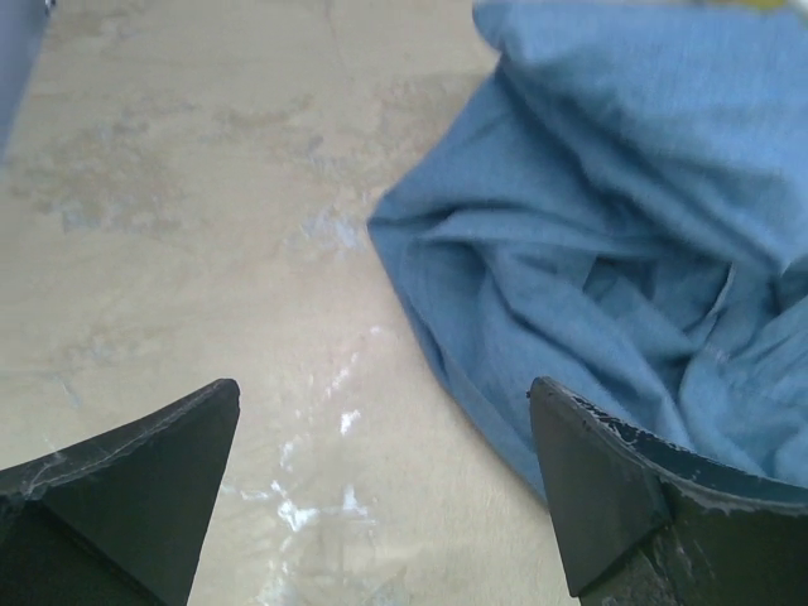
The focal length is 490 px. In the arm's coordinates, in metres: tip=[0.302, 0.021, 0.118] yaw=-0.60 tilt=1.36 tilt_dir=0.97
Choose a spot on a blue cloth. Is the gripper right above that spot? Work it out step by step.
Blue cloth: pixel (599, 234)
Going straight down, the gripper lands at: (392, 465)
Offset right in the image ~ 0.101 m
Offset up in the image ~ 0.100 m
Image right, in the arm's axes = (cos(yaw), sin(yaw)) = (cos(-0.60), sin(-0.60)) = (0.825, -0.565)
Image up, in the arm's axes = (-sin(yaw), cos(yaw)) = (0.565, 0.825)
Move = offset right * image right + offset up * image up = 0.101 * (0.825, -0.565) + 0.100 * (0.565, 0.825) = (0.140, 0.025) m
Target = tip + move = (0.302, 0.021) + (0.140, 0.025) = (0.442, 0.046) m
Length of the move = sqrt(0.140**2 + 0.025**2) = 0.142 m
Lined up (within 0.02 m)? 0.142 >= 0.02, so no
